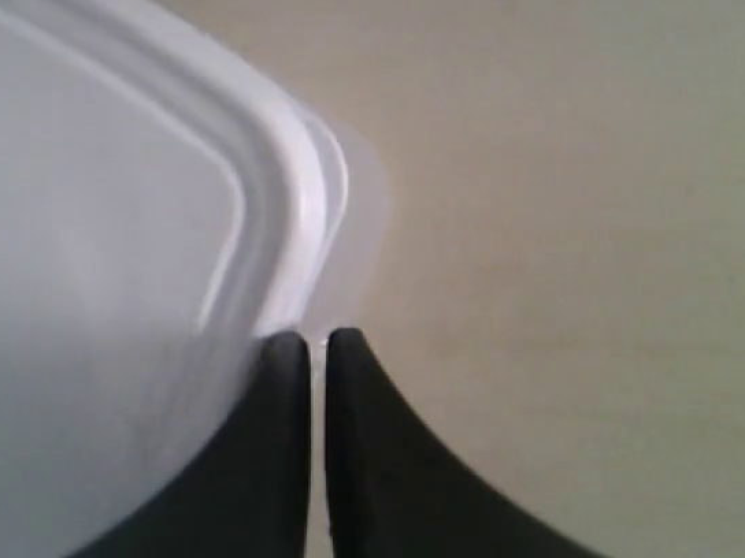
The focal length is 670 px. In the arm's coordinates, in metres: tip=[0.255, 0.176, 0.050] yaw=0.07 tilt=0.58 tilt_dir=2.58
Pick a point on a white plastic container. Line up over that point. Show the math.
White plastic container: at (112, 208)
Going straight down, the gripper lands at: (425, 329)
Gap right in the picture ≈ -0.089 m
Gap up in the picture ≈ 0.029 m
Picture right, in the arm's axes = (cos(yaw), sin(yaw)) = (cos(0.07), sin(0.07)) = (0.998, 0.070)
Picture up, in the arm's axes = (-sin(yaw), cos(yaw)) = (-0.070, 0.998)
Move = gap right * picture right + gap up * picture up = -0.089 * (0.998, 0.070) + 0.029 * (-0.070, 0.998) = (-0.091, 0.023) m
New position = tip + move = (0.255, 0.176) + (-0.091, 0.023) = (0.164, 0.199) m
Distance to move = sqrt((-0.091)^2 + 0.023^2) = 0.094 m
Lined up already (within 0.02 m)? 0.094 >= 0.02, so no
